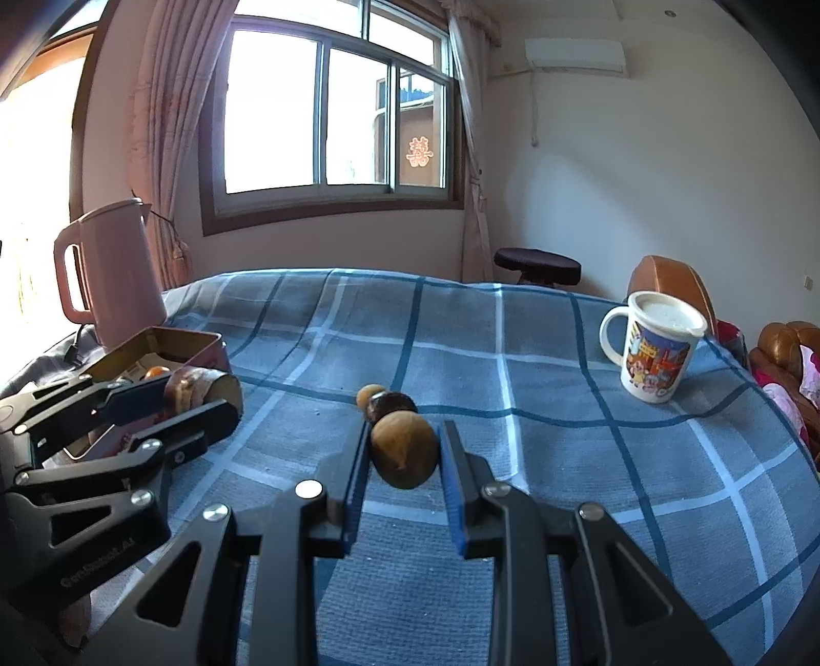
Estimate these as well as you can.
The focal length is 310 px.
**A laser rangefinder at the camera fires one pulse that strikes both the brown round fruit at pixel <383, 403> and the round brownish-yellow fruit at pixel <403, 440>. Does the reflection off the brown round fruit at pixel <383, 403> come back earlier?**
No

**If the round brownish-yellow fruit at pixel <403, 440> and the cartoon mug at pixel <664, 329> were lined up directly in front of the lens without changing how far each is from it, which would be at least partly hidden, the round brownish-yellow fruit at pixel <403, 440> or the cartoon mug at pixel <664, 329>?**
The cartoon mug

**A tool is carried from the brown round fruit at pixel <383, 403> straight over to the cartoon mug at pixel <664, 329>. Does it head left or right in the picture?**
Right

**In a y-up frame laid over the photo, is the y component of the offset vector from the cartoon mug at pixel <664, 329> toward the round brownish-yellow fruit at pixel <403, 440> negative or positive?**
Negative

